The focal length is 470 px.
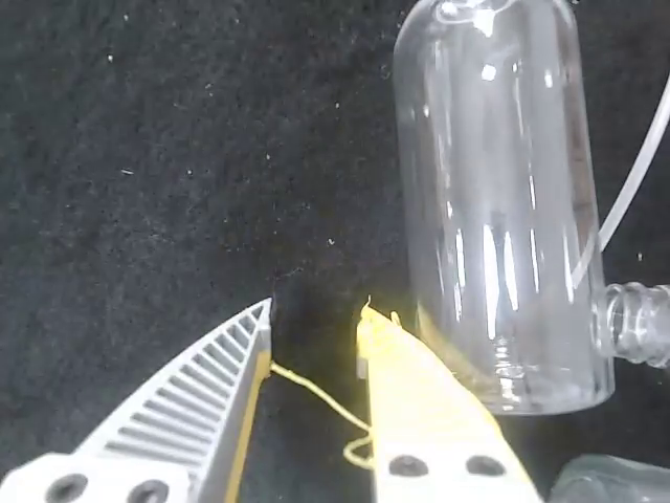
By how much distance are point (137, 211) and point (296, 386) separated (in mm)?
76

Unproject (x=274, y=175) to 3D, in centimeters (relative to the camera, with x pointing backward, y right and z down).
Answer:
(-15.5, -1.6, -2.2)

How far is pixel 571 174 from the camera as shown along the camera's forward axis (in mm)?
138

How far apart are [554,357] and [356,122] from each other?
0.09 meters

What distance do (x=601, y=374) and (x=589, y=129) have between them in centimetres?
7.4

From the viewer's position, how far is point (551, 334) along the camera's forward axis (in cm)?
13.3

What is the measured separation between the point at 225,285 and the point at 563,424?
0.368ft

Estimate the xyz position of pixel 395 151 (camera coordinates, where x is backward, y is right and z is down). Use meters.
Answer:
(-0.155, 0.023, -0.030)

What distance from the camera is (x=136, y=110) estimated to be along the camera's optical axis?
15.6 cm

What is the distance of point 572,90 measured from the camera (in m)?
0.14

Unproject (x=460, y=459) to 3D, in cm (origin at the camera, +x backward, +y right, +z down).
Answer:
(-7.8, 2.2, 3.5)

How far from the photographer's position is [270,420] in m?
0.15

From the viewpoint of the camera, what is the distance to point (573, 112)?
5.55 inches

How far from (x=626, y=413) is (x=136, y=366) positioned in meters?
0.15

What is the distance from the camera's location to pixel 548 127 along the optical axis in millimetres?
139

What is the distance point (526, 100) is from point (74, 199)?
14.3cm

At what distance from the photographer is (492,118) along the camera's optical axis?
0.453ft

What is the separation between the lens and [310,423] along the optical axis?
0.15 metres
